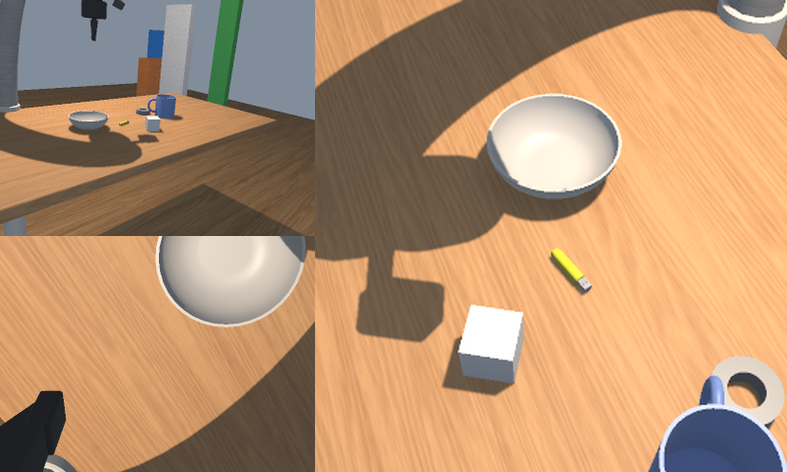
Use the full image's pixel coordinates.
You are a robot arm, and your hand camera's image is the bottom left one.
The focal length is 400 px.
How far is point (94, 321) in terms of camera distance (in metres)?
0.441

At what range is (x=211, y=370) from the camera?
18.26 inches

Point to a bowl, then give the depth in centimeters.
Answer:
(230, 252), 39.7 centimeters

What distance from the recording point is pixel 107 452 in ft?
1.716

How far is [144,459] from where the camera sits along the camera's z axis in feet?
1.726

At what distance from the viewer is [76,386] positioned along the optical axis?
0.480 metres
